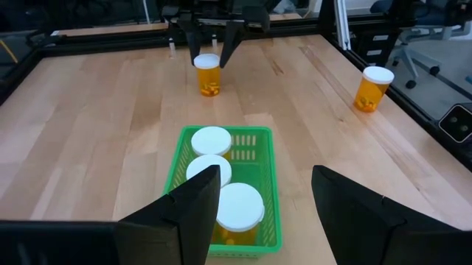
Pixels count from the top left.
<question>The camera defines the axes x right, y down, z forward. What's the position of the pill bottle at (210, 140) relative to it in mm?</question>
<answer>(-31, 6, 273)</answer>
